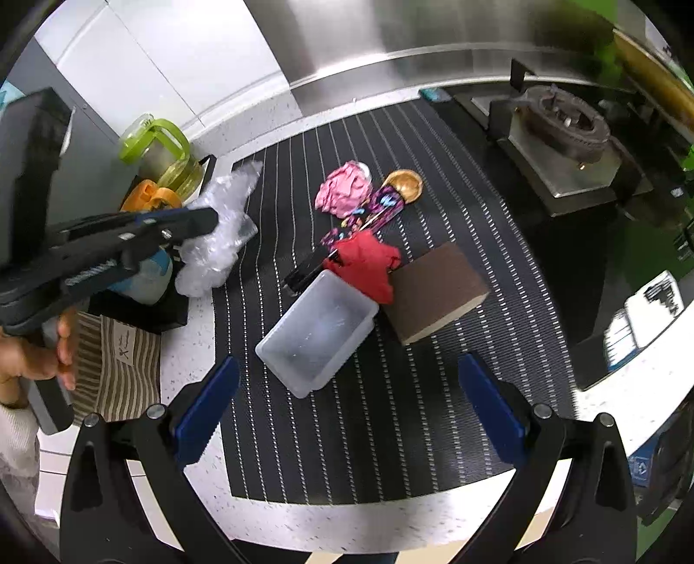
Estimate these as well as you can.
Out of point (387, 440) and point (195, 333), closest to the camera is point (387, 440).
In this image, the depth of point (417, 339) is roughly 186 millimeters.
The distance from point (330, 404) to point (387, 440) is 52 millimeters.
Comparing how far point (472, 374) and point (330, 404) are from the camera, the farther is point (330, 404).
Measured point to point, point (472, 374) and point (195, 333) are 269 millimeters apart.
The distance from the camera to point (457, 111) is 273 millimeters.
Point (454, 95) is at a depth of 287 millimeters.
